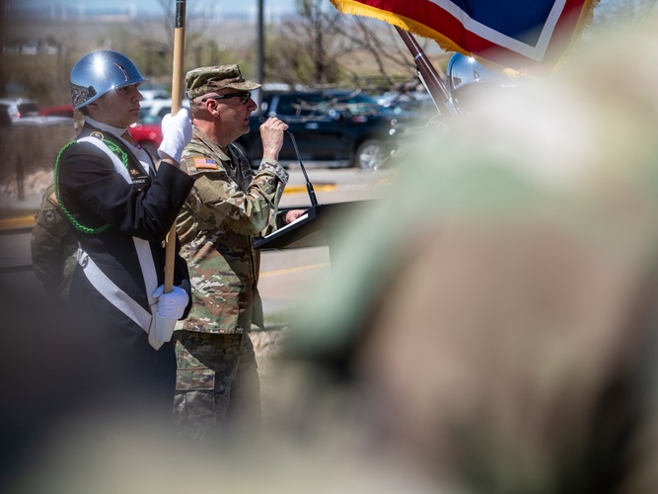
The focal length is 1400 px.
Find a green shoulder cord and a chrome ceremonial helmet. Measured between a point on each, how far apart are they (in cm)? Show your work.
Green shoulder cord: pixel (60, 197), depth ~ 461.8 cm
Chrome ceremonial helmet: pixel (101, 76), depth ~ 479.1 cm
Gap across the image ~ 42.3 cm
Depth gap = 479.1 - 461.8 = 17.3 cm
Straight-line distance = sqrt(gap across the image**2 + depth gap**2) = sqrt(42.3**2 + 17.3**2) = 45.7 cm
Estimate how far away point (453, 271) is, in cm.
238.3
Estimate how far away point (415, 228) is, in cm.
240.6
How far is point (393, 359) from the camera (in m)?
2.409
